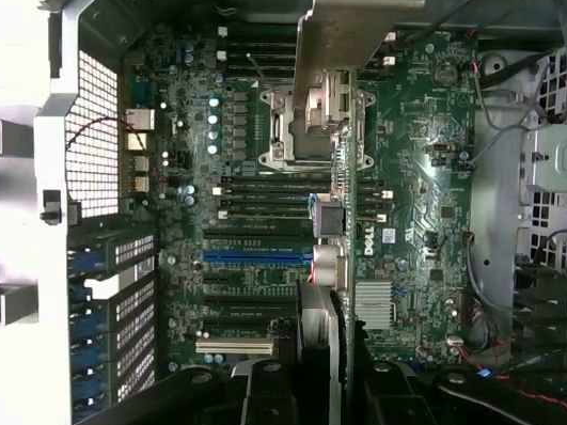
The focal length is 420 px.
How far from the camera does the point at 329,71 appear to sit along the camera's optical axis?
0.127 metres

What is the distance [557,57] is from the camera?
0.356 m

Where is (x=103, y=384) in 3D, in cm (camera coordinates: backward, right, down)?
(-28.1, -12.0, 11.5)

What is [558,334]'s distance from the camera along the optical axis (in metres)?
0.310

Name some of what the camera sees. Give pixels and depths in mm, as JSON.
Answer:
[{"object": "gpu", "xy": [337, 276], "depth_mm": 136}]

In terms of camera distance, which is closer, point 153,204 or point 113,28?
point 113,28

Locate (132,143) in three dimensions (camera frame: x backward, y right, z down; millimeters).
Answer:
(-352, -125, -57)

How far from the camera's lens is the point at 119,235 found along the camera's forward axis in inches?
11.75

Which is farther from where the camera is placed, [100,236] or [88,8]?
[100,236]

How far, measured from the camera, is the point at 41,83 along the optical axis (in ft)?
1.296

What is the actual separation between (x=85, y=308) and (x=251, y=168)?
0.578 ft

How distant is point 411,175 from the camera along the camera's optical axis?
0.379 metres

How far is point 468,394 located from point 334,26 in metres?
0.091

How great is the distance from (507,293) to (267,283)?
9.11 inches

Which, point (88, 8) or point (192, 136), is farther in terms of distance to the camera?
point (192, 136)

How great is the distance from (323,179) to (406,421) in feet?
1.002

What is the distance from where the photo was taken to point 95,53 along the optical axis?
0.298 metres

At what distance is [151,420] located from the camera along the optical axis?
0.085m
